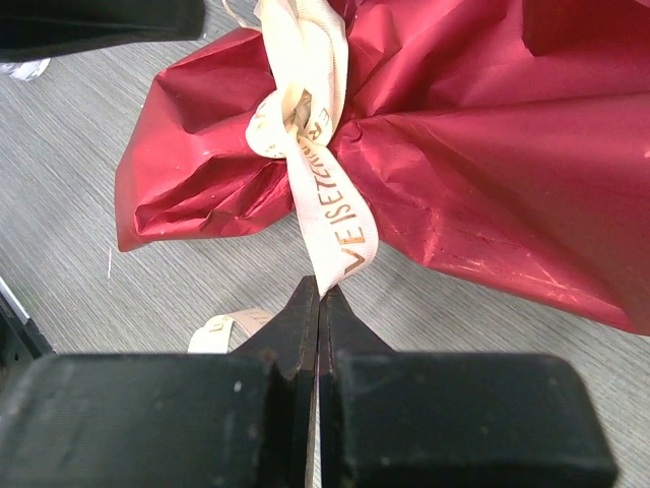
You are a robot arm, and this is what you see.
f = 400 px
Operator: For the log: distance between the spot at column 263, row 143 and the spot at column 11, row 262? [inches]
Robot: It comes to 12.8 inches.
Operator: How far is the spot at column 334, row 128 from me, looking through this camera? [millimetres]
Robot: It's 174 millimetres away.
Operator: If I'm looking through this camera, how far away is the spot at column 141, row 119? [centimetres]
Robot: Around 21.5 centimetres.
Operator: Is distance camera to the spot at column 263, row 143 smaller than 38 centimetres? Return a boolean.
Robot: true
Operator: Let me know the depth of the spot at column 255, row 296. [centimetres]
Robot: About 25.6 centimetres.
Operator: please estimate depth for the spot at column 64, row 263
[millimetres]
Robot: Roughly 333 millimetres from the viewpoint.
